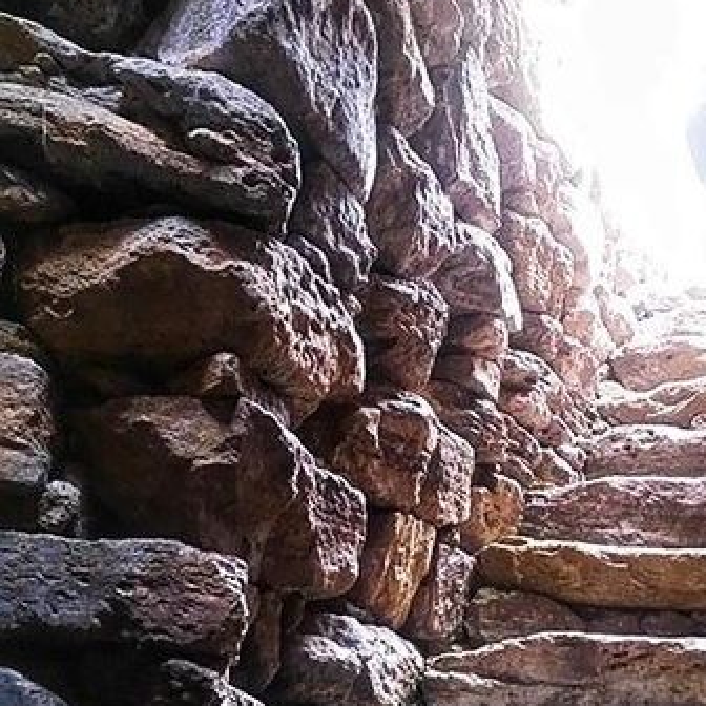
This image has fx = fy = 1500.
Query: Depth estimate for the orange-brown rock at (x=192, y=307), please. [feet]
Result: 6 ft
